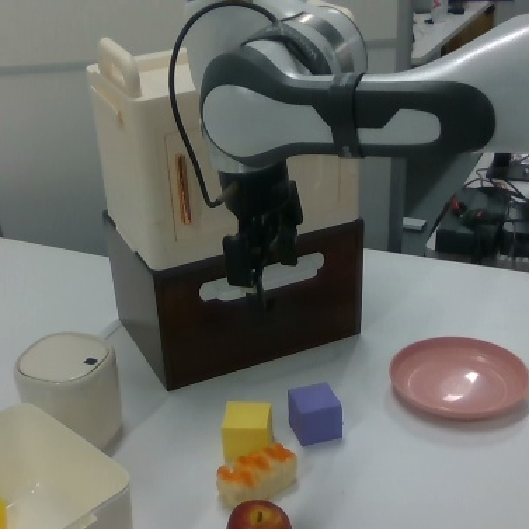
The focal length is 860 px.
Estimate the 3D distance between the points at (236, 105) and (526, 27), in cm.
23.2
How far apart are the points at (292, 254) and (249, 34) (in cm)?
30.2
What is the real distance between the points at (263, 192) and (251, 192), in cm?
1.2
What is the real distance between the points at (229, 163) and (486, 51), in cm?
30.7
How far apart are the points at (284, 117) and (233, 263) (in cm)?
24.4
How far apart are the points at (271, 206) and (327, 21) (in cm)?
20.9
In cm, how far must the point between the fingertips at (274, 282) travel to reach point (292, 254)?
4.6
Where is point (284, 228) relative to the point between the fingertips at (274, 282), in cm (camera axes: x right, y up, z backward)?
1.0, 6.3, 2.0
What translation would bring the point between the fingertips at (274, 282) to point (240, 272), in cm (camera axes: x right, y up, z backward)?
-4.3, 0.7, 6.5
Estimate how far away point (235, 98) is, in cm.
72.1
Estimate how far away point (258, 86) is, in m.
0.71
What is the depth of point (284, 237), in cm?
102.7
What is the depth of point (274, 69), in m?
0.71
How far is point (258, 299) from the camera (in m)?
0.98
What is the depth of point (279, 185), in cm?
91.3
